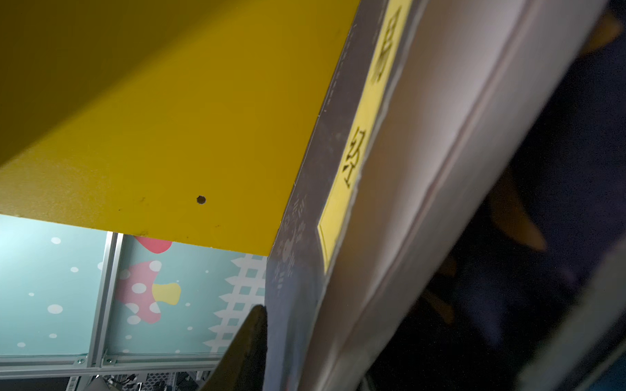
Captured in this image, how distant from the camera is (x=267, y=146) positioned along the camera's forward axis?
160mm

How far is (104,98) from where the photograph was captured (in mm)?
122

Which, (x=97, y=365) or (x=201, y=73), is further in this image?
(x=97, y=365)

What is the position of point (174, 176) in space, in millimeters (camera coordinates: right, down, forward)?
(-93, -12, 149)

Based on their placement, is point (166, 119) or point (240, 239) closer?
point (166, 119)

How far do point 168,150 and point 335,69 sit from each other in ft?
0.391

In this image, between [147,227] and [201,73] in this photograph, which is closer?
[201,73]

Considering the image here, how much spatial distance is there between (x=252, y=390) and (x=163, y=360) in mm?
831

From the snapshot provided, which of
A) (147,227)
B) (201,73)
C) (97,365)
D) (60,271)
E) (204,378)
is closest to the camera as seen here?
(201,73)

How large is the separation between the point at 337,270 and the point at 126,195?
149mm

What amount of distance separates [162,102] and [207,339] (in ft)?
2.562

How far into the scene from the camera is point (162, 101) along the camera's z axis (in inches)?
5.18

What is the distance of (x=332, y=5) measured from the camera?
139mm

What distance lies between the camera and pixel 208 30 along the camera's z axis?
12.6 cm

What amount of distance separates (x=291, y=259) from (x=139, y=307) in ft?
2.233

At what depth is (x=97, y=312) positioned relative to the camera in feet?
1.762

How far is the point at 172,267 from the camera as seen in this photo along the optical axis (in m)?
0.578

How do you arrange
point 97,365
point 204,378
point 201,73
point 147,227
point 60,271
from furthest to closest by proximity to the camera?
point 204,378, point 97,365, point 60,271, point 147,227, point 201,73

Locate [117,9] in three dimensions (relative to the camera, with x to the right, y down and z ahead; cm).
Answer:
(-10.0, -8.9, 11.1)

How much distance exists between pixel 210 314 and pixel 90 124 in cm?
68.5

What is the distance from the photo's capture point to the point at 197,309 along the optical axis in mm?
653

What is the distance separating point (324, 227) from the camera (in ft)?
0.331

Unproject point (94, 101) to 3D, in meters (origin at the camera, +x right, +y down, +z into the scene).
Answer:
(-0.122, -0.049, 0.121)
